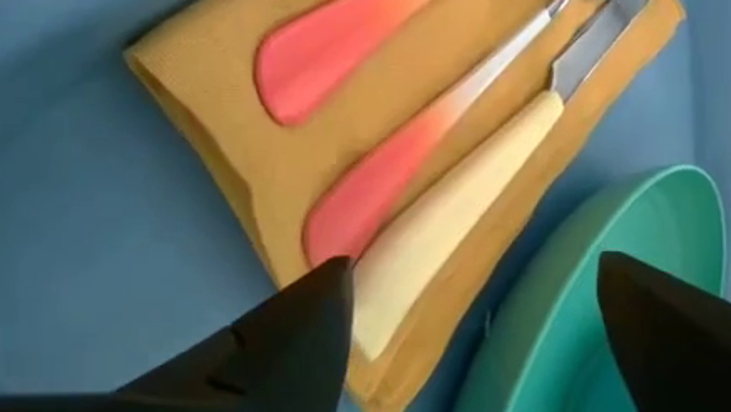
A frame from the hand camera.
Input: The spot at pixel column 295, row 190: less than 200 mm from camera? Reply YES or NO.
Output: YES
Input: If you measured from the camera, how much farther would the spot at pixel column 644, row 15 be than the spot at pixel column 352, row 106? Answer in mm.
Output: 88
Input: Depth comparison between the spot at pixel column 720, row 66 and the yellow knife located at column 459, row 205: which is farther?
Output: spot at pixel column 720, row 66
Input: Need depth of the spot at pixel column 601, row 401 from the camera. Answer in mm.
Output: 247
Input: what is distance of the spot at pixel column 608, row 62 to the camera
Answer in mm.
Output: 211
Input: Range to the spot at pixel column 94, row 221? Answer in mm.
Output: 110
